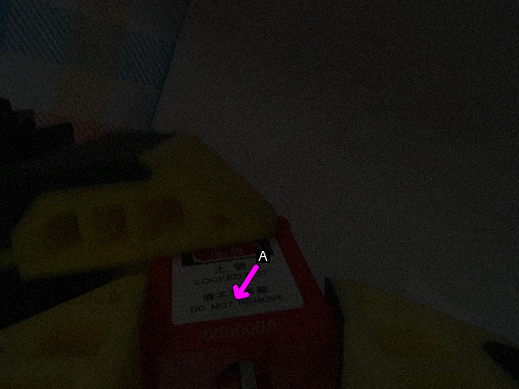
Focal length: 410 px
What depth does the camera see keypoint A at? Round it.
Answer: 8 centimetres
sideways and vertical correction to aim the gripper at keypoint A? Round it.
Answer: left 0 centimetres, up 1 centimetre
